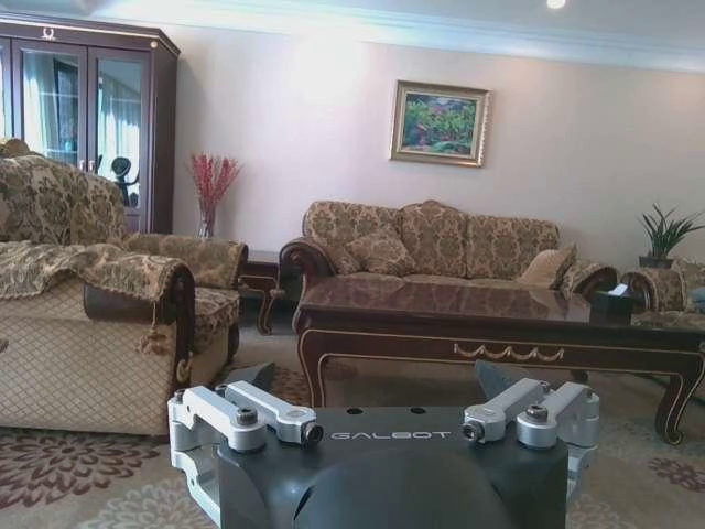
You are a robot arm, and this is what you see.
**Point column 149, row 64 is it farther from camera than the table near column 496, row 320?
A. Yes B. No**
A

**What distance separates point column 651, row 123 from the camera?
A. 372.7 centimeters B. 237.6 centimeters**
A

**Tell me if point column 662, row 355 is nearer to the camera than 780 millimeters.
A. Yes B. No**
B

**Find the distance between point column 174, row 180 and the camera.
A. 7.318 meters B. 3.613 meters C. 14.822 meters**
B

